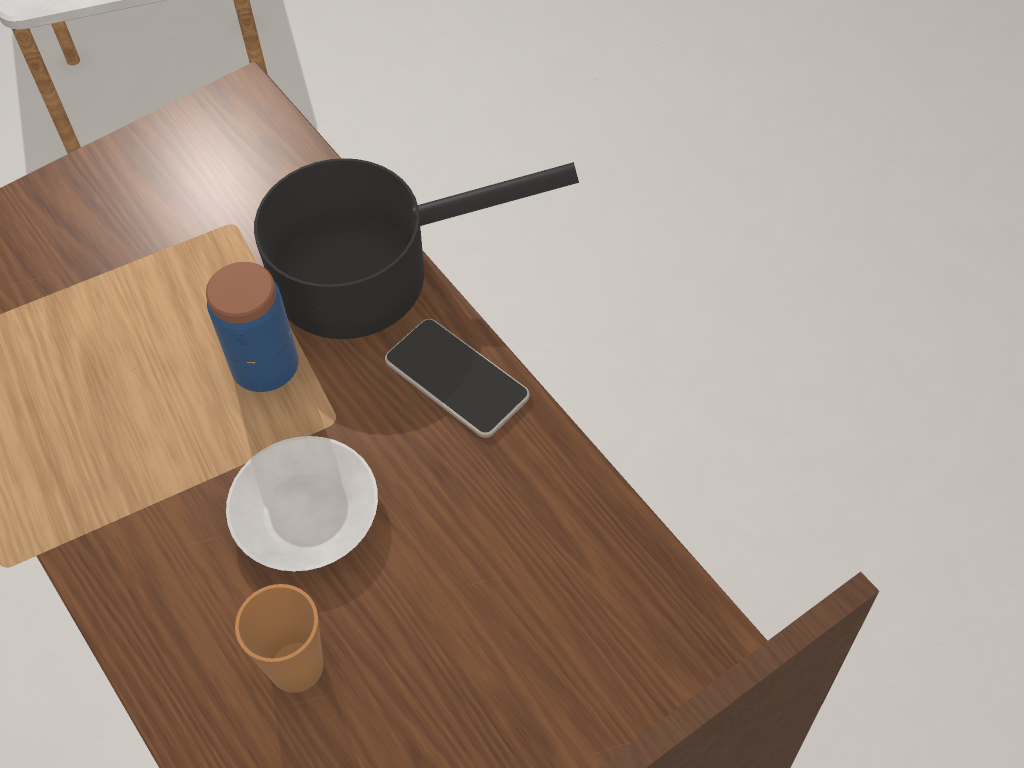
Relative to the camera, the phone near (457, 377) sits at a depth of 1.36 m.
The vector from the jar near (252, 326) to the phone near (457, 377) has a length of 0.22 m.
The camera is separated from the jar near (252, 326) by 1.27 m.
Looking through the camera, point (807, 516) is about 2.23 m away.
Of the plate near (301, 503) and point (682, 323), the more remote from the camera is point (682, 323).
